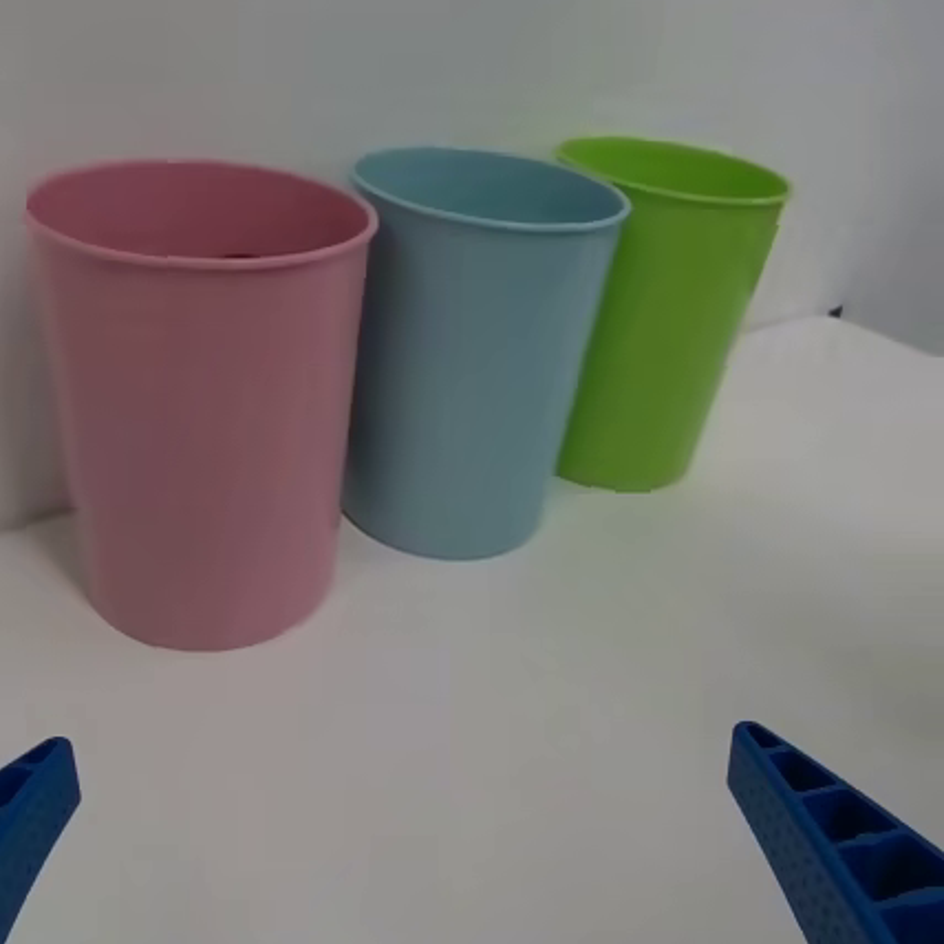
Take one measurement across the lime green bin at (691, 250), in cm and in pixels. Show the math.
Real size: about 25.5 cm
Opposite edges: (672, 144), (672, 481)
Size in the image = 481 - 144 = 337 px
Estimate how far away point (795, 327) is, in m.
0.998
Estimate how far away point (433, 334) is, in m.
0.482
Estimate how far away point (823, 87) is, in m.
0.784
